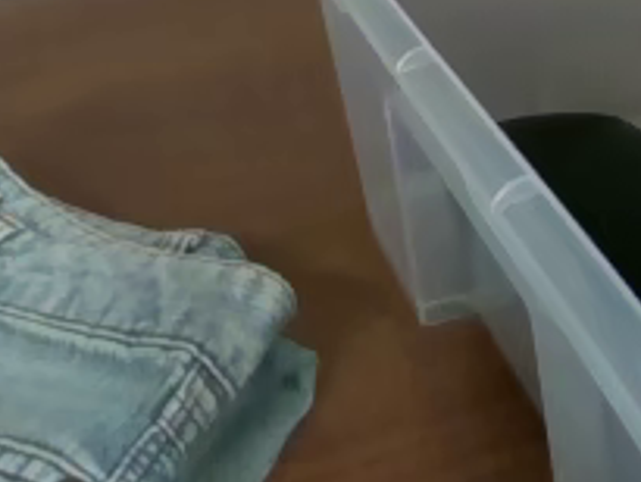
Measured from the camera, the closer of the surface at [211, 471] and the surface at [411, 64] is the surface at [411, 64].
The surface at [423, 411] lies at a distance from the surface at [211, 471] of about 7.0cm.
The distance of the surface at [354, 364] from the surface at [223, 461] is about 6.4cm.
